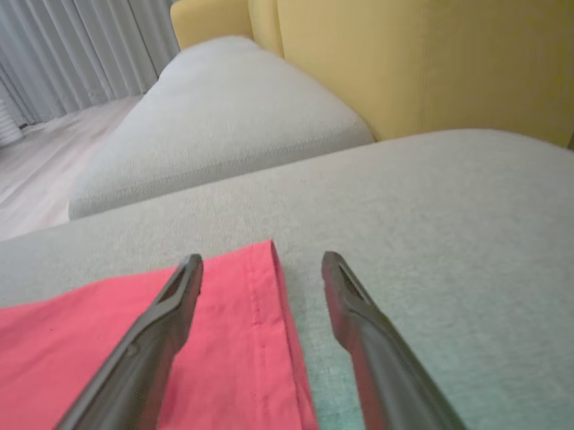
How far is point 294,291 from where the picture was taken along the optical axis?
0.568ft

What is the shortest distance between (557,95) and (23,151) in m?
3.01

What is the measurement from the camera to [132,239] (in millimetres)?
246

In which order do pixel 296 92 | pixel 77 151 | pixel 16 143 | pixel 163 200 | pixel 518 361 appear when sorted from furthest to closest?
pixel 16 143, pixel 77 151, pixel 296 92, pixel 163 200, pixel 518 361

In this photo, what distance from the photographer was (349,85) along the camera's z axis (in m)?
0.62

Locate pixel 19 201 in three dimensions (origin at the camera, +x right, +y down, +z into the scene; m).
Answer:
(-1.358, -0.075, 1.355)

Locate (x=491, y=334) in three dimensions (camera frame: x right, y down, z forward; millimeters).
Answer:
(96, 56, 142)

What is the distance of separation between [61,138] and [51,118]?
1.25 m

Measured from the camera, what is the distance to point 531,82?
44.0 centimetres

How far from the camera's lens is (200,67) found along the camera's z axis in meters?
1.10

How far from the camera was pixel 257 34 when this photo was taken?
1955 millimetres

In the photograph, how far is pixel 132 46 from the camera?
9.532ft

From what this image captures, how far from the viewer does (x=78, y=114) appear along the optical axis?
115.41 inches

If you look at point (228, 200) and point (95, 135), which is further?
point (95, 135)

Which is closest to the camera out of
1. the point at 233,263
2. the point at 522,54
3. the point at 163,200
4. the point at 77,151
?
the point at 233,263

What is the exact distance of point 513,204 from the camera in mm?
222

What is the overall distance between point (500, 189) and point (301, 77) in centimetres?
61.6

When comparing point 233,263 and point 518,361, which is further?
point 233,263

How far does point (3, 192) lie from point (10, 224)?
533mm

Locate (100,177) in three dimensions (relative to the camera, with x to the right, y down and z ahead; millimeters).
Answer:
(-316, -64, 474)

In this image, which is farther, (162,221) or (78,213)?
(78,213)

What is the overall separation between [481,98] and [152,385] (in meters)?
0.52

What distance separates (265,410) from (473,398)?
0.09 meters
